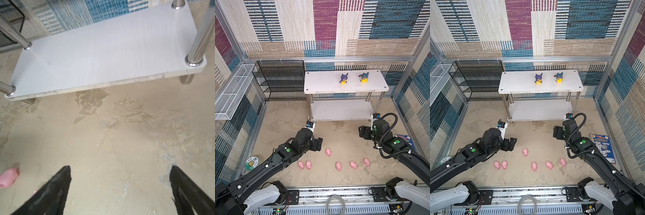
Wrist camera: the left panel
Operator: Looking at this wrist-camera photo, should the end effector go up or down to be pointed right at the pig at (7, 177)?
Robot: down
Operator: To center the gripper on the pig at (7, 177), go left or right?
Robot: left
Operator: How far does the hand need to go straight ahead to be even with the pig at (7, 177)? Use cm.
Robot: 12.8
